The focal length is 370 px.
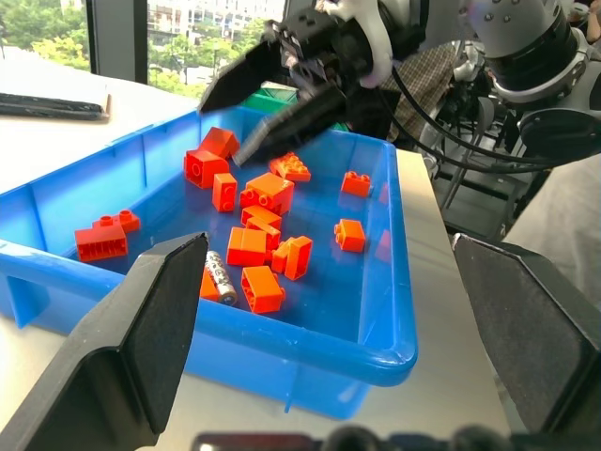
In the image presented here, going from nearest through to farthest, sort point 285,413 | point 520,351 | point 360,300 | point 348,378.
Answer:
1. point 520,351
2. point 348,378
3. point 285,413
4. point 360,300

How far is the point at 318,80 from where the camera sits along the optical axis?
23.4 centimetres

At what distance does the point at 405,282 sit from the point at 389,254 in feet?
0.107

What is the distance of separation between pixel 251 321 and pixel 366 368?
51 millimetres

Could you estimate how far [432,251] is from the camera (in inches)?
14.53

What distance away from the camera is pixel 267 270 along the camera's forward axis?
9.93 inches

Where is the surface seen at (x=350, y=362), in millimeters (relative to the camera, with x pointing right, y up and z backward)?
(21, -55, -151)

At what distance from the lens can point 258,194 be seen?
33.3cm

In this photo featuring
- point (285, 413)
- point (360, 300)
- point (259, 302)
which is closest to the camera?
point (285, 413)

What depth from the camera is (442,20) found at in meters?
0.245

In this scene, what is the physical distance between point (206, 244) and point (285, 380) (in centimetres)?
10.6

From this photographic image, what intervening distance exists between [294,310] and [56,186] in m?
0.173

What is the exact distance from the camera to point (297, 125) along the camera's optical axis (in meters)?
0.216

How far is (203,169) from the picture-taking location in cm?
36.2

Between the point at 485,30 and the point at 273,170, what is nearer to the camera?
the point at 485,30

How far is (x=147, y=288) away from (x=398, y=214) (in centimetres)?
23.3

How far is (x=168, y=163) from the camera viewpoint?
1.215ft

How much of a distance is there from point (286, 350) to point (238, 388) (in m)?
0.061

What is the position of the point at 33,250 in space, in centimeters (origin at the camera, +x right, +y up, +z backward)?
(-12.4, -1.1, -17.2)

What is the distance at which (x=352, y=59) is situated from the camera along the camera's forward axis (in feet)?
0.762

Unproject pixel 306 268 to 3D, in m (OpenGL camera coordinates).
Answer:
(0.005, -0.031, -0.282)

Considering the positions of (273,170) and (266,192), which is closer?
(266,192)

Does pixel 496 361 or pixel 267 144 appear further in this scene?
pixel 267 144
